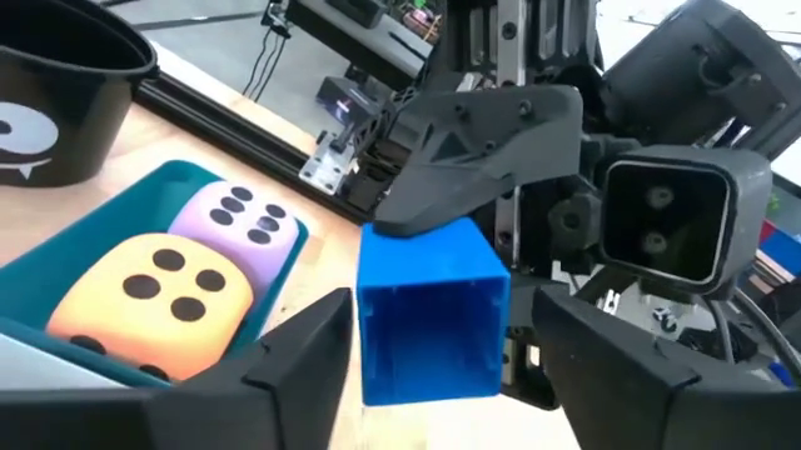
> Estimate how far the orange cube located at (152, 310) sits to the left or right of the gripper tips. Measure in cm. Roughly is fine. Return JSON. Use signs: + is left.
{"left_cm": 14}
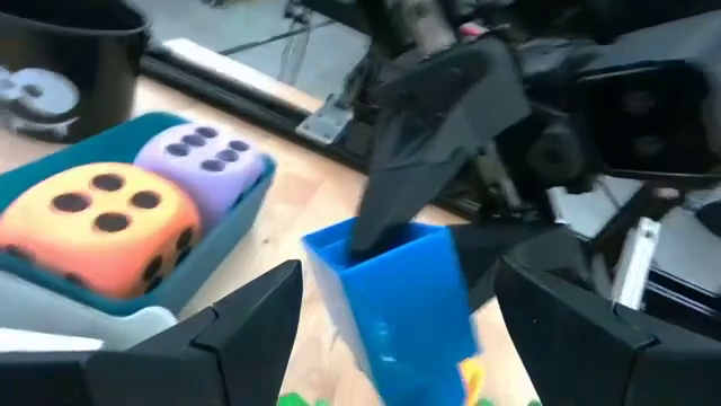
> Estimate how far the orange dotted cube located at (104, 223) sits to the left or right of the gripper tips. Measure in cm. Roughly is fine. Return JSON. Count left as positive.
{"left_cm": 15}
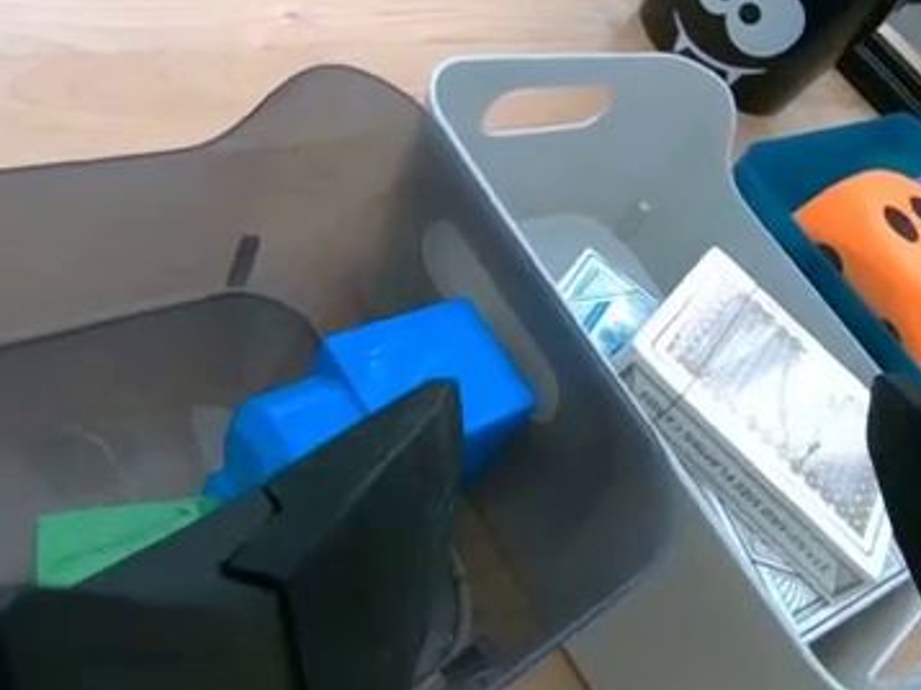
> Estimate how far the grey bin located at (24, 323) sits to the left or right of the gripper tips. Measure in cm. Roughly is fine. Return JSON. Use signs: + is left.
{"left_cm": 15}
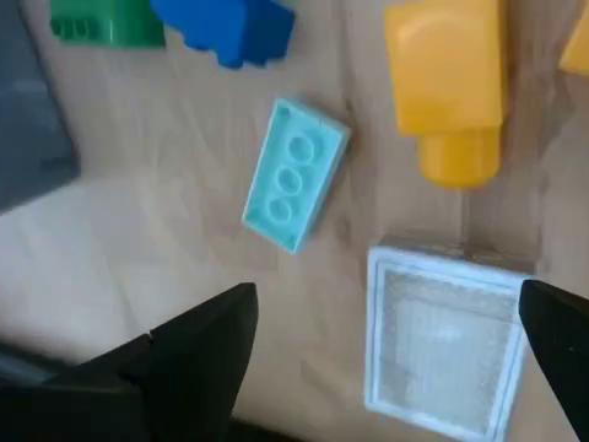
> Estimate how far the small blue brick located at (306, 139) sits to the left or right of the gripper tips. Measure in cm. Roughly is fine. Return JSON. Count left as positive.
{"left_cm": 3}
